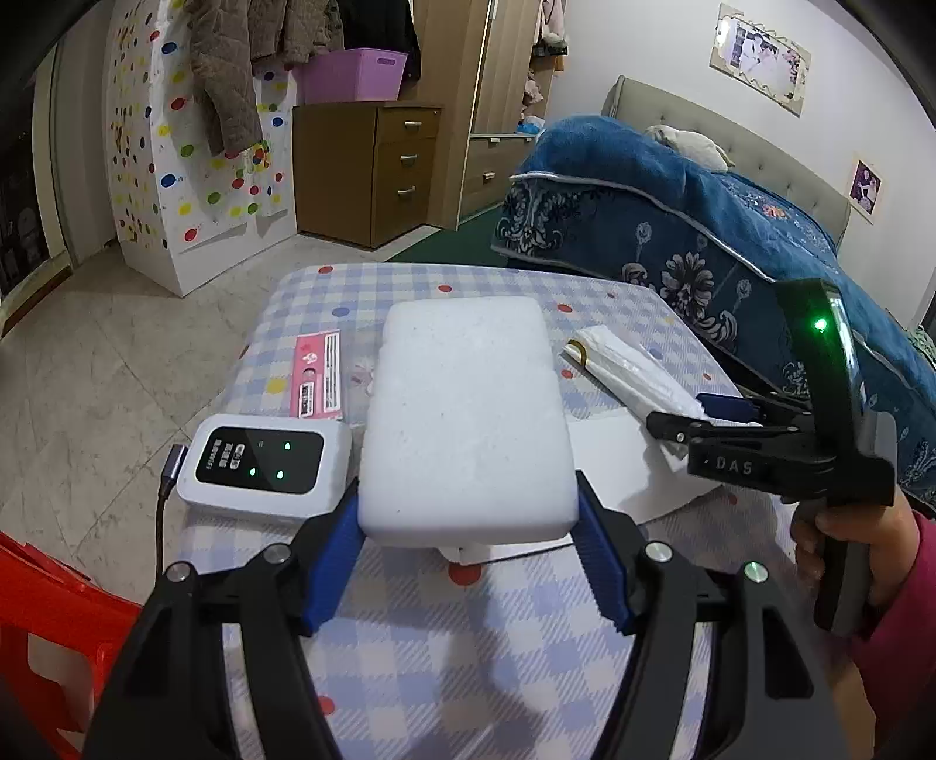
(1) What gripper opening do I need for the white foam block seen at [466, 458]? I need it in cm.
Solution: 6.6 cm
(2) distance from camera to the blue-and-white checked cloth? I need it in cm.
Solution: 12.2 cm
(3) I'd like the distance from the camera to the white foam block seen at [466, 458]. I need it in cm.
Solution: 10.7 cm
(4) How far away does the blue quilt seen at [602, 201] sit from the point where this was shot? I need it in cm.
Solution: 45.7 cm
